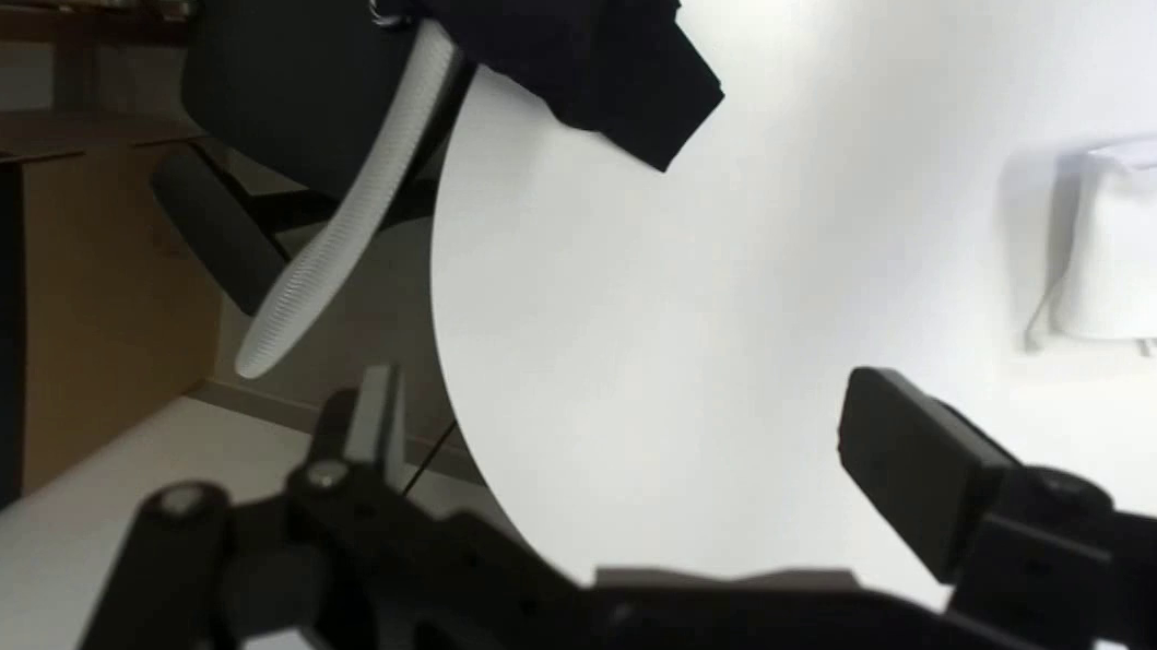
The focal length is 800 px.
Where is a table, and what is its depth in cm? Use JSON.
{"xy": [620, 292], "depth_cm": 79.5}
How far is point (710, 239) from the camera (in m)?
0.758
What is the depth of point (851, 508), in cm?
79.2
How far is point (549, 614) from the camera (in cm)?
8.3
